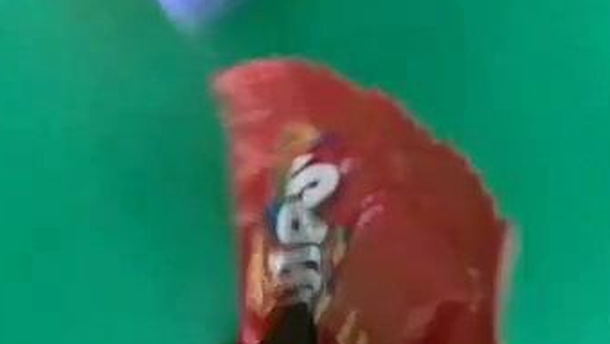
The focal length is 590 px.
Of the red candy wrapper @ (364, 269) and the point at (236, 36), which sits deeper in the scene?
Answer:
the point at (236, 36)
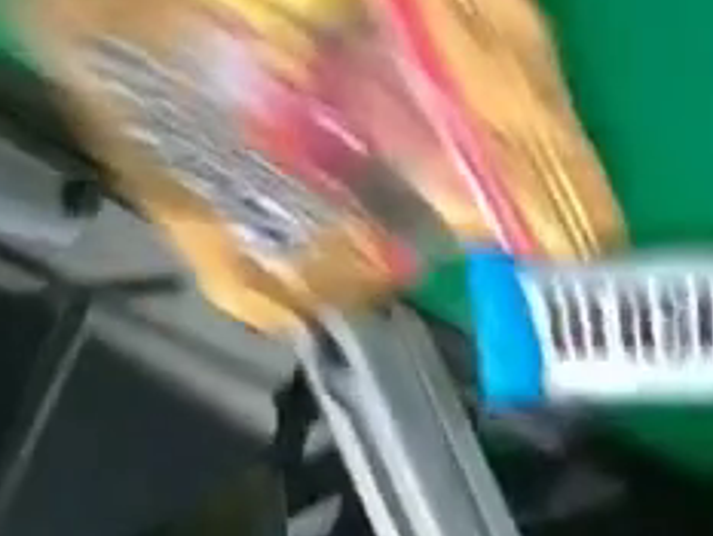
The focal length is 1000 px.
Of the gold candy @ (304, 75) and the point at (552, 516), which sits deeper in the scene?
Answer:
the point at (552, 516)
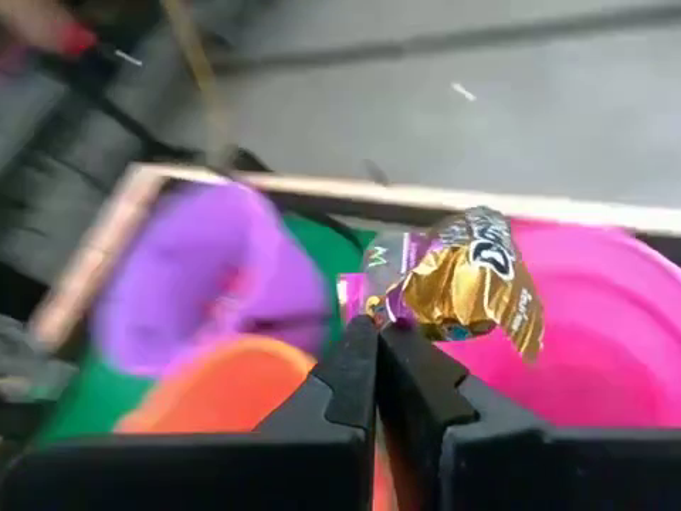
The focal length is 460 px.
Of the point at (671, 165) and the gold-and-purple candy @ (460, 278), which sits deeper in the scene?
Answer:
the point at (671, 165)
